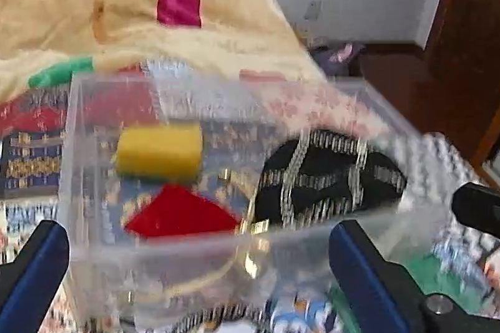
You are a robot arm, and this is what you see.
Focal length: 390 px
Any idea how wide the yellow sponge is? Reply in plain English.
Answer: In reality, the yellow sponge is 45 millimeters wide.
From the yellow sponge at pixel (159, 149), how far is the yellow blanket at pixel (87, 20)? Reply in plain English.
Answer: The straight-line distance between the yellow sponge and the yellow blanket is 424 millimeters.
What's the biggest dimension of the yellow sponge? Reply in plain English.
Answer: Judging from the image, the yellow sponge is about 65 millimeters long.
